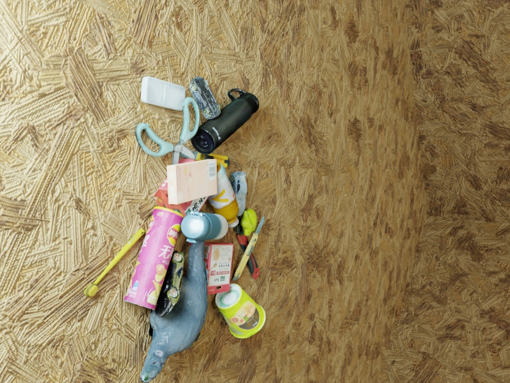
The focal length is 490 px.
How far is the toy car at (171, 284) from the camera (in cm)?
106.2
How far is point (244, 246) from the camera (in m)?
1.393
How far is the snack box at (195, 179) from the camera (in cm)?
109.1
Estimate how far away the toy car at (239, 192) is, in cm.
132.3
